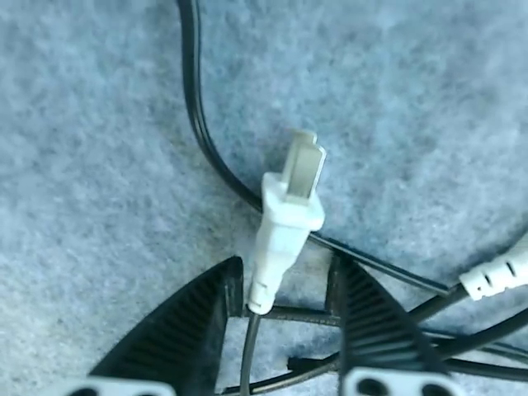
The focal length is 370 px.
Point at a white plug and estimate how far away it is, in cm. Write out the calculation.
Position in the image: (488, 280)
Edges: (494, 258), (513, 287)
Apparent span = sqrt((513 - 494)^2 + (287 - 258)^2) = 35 px
Real span: about 1.1 cm
Distance from the camera = focal length * real span / apparent span = 370 * 1.1 / 35 = 11.6 cm
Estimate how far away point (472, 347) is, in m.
0.13
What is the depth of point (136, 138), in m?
0.10
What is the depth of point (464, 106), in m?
0.10
